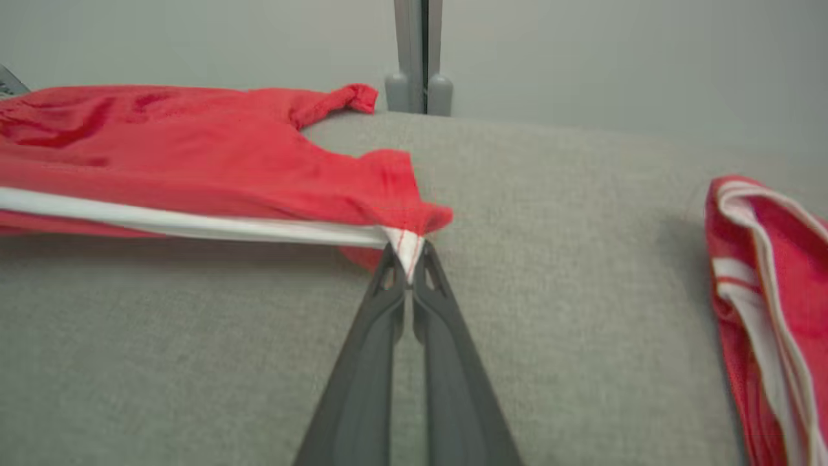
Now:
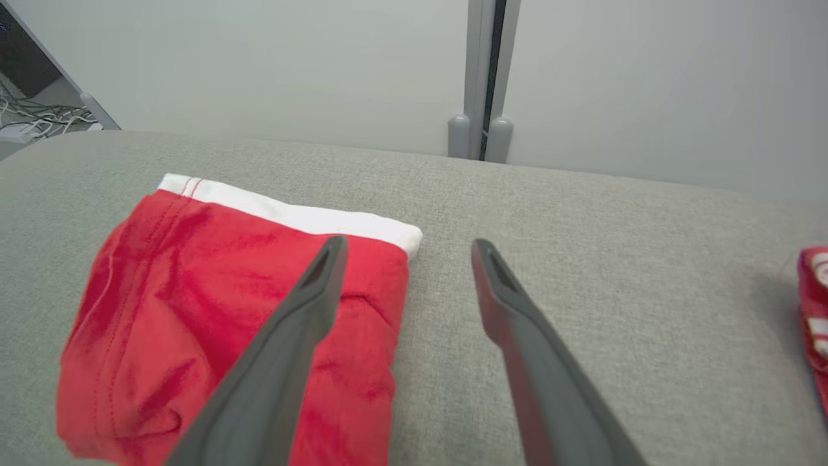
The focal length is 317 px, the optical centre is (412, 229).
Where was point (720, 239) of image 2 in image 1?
[631, 181]
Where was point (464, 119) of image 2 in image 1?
[402, 77]
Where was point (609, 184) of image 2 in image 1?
[521, 128]
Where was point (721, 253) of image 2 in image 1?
[629, 195]
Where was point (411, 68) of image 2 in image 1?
[337, 19]
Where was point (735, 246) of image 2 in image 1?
[646, 188]
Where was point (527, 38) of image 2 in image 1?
out of view
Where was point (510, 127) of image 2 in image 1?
[449, 85]
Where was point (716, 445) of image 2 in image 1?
[592, 411]
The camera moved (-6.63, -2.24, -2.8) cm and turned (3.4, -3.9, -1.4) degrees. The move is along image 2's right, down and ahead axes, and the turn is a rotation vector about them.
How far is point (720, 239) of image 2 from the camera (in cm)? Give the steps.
Match in image 1: (631, 181)
Lens distortion: too large to triangulate
Estimated depth ≈ 21.5 cm
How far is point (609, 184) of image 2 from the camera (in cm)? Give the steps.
Match in image 1: (521, 128)
Lens distortion: small
Without the rotation = (521, 128) rotated by (-3.4, 3.9, 1.4) degrees = (546, 149)
Parallax in x = 546 − 609 = -63 px
Pixels from centre = 546 − 412 = 134 px
Depth = (focal length × move right − pixels from centre × move ahead) ÷ parallax = (317 × (-6.63) − 134 × (-2.8)) ÷ (-63) = (-2101.71 − (-375.2)) ÷ (-63) = -1726.51 ÷ (-63) = 27.4 cm
